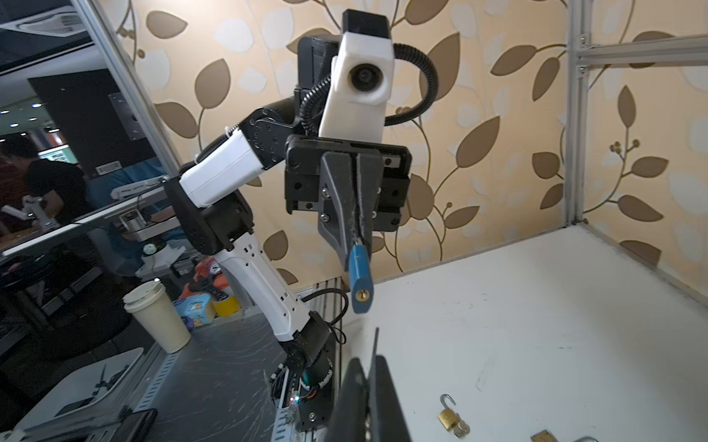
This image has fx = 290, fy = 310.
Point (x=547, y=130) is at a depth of 74.5 centimetres.
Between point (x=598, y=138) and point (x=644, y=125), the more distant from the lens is point (x=598, y=138).
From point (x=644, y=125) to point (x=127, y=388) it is 134.3 centimetres.
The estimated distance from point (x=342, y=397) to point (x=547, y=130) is 89.9 centimetres.
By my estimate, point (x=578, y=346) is 51.2 centimetres from the camera.
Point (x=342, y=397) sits 7.6 centimetres from the camera.
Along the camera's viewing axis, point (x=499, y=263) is 75.5 centimetres out.
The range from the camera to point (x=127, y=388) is 78.0 centimetres.
